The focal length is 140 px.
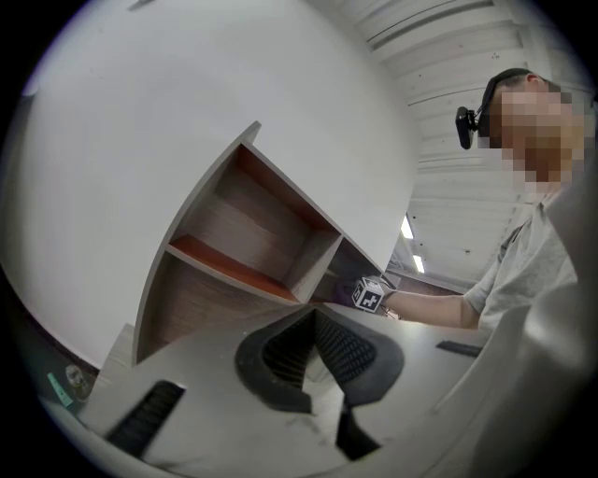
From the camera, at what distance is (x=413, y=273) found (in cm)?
482.8

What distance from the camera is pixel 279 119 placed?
0.347m

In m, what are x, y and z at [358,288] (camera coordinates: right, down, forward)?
(0.172, 0.165, 0.420)

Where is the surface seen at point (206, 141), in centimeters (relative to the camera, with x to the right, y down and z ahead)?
(-23.6, -23.2, 26.3)

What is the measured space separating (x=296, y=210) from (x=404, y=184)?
0.912 m

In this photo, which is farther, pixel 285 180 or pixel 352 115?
pixel 352 115

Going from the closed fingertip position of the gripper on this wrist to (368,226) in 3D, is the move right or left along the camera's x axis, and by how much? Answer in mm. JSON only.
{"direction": "right", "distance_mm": 307}

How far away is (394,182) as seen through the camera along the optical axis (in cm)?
76.0

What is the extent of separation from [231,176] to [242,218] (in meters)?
0.110

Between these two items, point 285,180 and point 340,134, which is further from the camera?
point 340,134

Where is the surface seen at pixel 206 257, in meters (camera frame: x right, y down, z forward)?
(-0.186, 0.039, 0.234)

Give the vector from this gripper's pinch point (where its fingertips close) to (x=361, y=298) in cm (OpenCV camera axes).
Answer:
(15.2, 12.1, 25.3)

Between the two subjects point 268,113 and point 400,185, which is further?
point 400,185

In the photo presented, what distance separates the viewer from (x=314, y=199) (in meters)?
0.462

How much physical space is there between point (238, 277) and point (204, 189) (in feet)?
0.566

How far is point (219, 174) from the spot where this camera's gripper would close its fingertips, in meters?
0.268

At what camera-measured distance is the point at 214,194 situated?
0.297 m

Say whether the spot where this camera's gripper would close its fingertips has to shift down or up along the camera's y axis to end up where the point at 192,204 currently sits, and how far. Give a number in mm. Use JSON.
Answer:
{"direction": "up", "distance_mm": 105}

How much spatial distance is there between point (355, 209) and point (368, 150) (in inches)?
12.11

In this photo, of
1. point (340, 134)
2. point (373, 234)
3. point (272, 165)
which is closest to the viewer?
point (272, 165)

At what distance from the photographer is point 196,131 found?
0.795 feet

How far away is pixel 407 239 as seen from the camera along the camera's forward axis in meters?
3.072

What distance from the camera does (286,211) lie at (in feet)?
1.352

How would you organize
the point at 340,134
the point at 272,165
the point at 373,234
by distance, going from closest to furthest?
the point at 272,165 < the point at 340,134 < the point at 373,234

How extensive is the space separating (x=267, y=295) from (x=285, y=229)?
20.7cm

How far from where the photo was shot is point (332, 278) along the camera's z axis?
0.560 metres

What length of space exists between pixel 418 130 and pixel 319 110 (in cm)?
143.7
